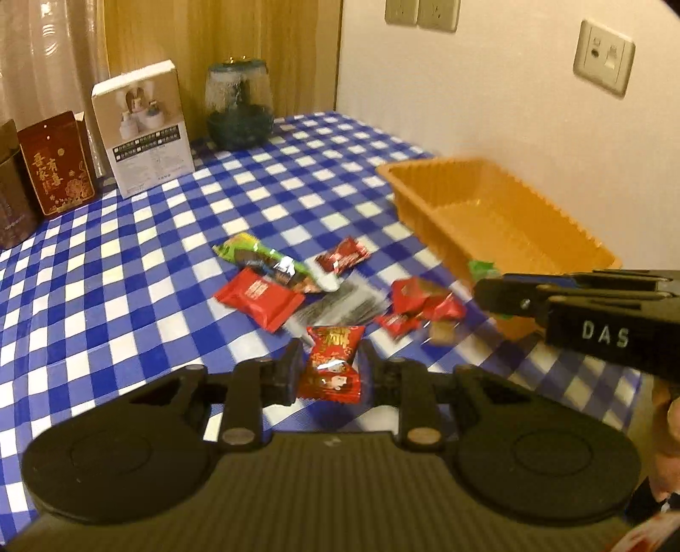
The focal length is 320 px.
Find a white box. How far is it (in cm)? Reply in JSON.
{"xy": [138, 106], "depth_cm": 35.1}
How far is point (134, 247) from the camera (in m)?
0.343
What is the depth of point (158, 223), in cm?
37.9
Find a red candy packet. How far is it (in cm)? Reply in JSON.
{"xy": [270, 303], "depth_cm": 26.7}
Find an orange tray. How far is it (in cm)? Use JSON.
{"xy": [468, 209], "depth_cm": 42.9}
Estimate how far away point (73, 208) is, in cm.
39.3
